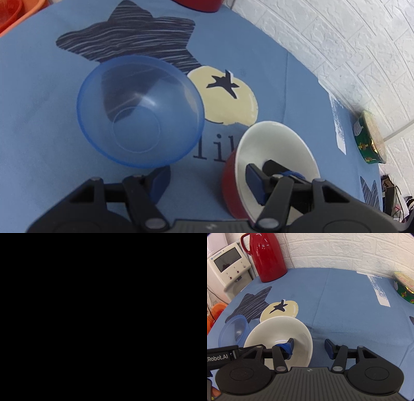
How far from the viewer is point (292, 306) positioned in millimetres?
240

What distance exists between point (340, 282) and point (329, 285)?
42 mm

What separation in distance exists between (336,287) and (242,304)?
12.84 inches

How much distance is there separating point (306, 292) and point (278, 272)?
189mm

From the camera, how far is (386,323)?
16.8 cm

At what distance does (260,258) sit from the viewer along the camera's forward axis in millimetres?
296

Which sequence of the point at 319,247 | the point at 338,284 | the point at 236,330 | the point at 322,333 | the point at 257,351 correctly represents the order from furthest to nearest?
the point at 319,247 > the point at 338,284 > the point at 236,330 > the point at 322,333 > the point at 257,351

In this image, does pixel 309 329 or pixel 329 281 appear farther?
pixel 329 281

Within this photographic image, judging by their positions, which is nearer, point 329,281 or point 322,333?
point 322,333

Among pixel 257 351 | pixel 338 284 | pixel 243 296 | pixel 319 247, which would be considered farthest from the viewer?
pixel 243 296

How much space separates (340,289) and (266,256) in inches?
12.03

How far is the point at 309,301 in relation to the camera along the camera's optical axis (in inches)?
9.53

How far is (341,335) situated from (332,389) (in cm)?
14.1

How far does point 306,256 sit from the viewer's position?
362 mm

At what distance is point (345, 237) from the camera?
24.7cm

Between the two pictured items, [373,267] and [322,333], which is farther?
[373,267]

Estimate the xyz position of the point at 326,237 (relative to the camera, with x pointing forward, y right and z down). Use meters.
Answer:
(0.268, 0.060, -0.306)

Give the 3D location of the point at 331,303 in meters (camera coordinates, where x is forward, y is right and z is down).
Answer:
(0.228, 0.051, -0.033)

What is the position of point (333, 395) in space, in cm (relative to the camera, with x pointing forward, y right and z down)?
(3.4, 1.1, 3.8)

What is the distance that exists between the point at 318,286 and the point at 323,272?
10.7 centimetres

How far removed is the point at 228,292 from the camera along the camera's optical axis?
0.385 metres

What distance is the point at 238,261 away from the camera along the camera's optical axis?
0.350 meters

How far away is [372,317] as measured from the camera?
18.4cm
